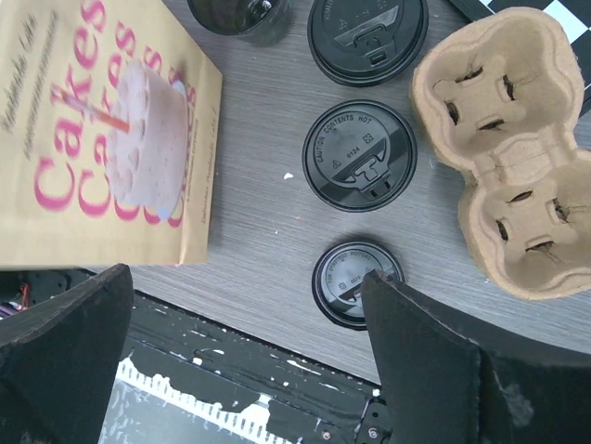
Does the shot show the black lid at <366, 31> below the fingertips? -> no
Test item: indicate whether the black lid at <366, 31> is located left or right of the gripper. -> right
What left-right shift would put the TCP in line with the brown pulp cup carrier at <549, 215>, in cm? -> right: 24.9 cm
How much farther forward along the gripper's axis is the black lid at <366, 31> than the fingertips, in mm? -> about 222 mm
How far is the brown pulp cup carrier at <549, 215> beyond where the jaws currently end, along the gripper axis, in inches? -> about 5.3 in
